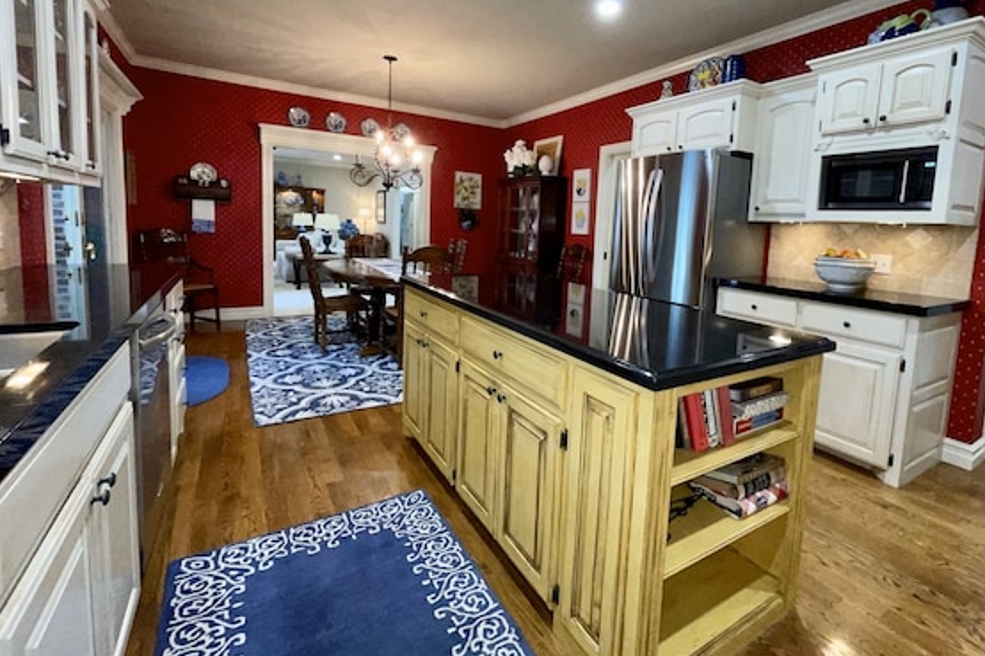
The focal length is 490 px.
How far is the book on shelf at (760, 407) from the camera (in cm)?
141.0
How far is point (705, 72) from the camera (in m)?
3.639
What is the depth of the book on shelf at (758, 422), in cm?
142.8
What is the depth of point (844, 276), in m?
2.752
